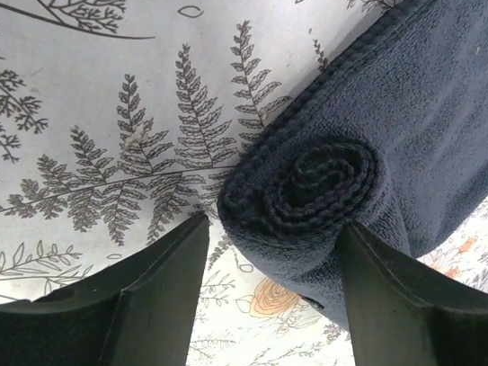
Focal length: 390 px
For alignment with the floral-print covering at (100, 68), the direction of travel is left.
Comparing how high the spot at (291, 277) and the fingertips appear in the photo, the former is lower.
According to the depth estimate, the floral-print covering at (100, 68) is 10 cm from the camera.
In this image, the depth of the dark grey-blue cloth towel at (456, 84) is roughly 17 cm.
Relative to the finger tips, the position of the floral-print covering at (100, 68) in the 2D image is higher.
